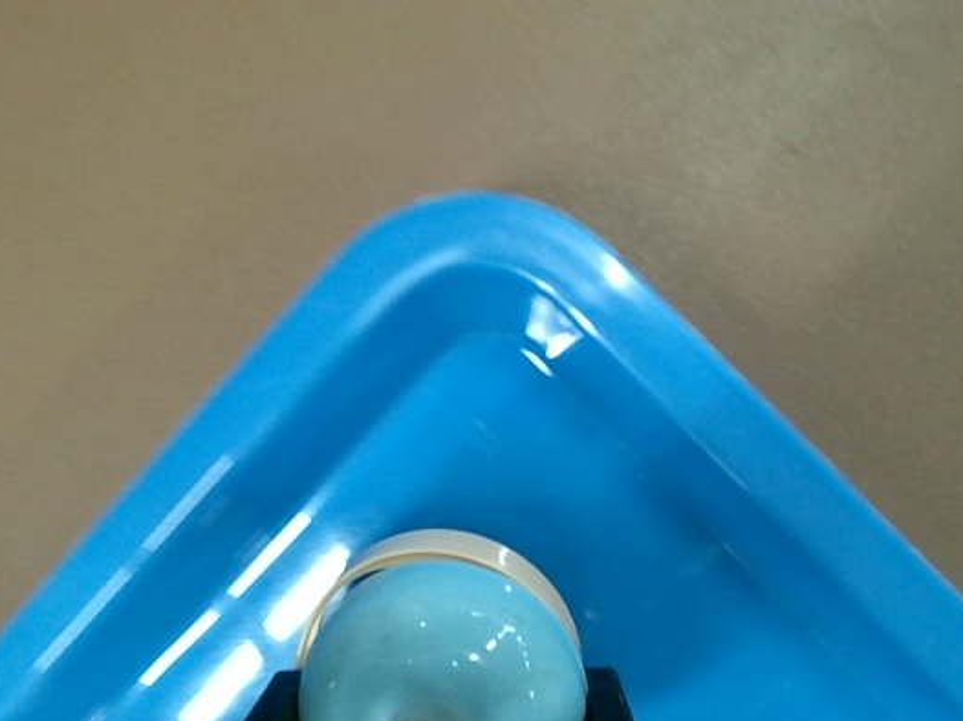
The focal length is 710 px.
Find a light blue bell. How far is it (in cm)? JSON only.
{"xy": [440, 705], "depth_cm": 12.4}
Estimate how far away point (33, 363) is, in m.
0.185
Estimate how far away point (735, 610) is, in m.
0.163
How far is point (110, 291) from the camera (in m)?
0.180
